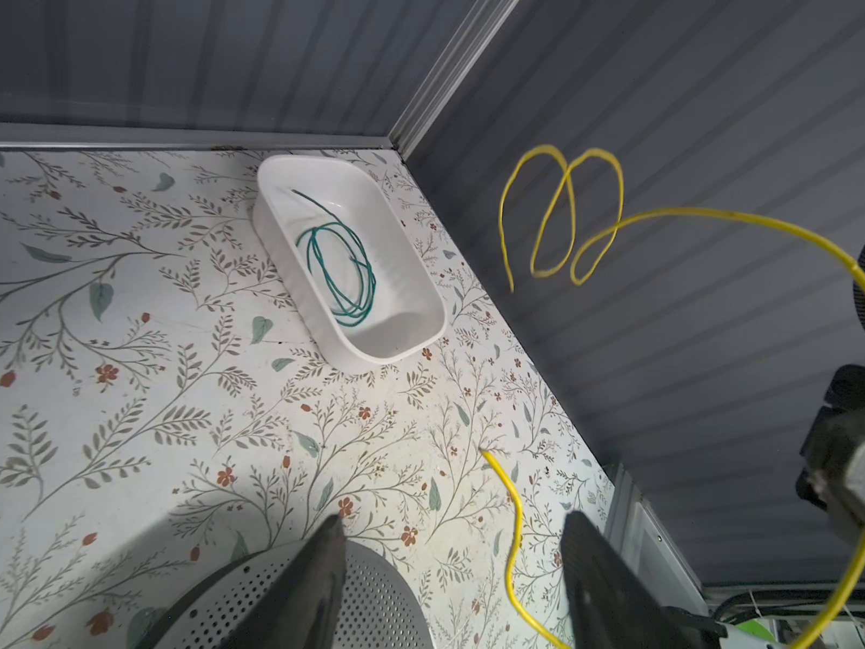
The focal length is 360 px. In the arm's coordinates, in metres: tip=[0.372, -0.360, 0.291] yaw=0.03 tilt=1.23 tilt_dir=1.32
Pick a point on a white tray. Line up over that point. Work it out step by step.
White tray: at (404, 323)
Where the gripper would land: (244, 594)
Error right in the picture ≈ 0.119 m
Error up in the picture ≈ 0.284 m
Picture right, in the arm's axes = (cos(yaw), sin(yaw)) = (cos(0.03), sin(0.03)) = (1.000, 0.030)
Picture up, in the arm's axes = (-sin(yaw), cos(yaw)) = (-0.030, 1.000)
Move = error right · picture right + error up · picture up = 0.119 · (1.000, 0.030) + 0.284 · (-0.030, 1.000) = (0.110, 0.288) m
Target = tip + move = (0.372, -0.360) + (0.110, 0.288) = (0.482, -0.072) m
Distance to move = √(0.110² + 0.288²) = 0.308 m
Lined up already (within 0.02 m)? 0.308 ≥ 0.02, so no
